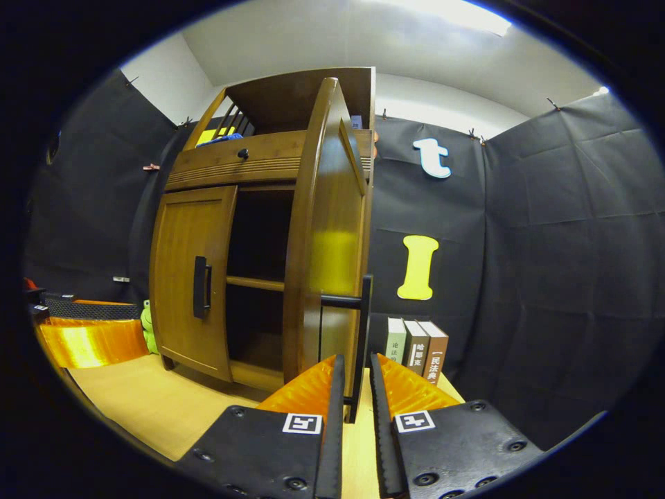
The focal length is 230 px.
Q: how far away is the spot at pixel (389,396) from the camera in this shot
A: 3.0 inches
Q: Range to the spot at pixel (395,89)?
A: 50.4 inches
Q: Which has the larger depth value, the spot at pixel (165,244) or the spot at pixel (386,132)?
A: The spot at pixel (386,132)
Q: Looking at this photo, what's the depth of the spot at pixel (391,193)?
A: 36.5 inches
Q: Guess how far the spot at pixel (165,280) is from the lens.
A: 17.6 inches
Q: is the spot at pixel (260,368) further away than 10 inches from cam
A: Yes
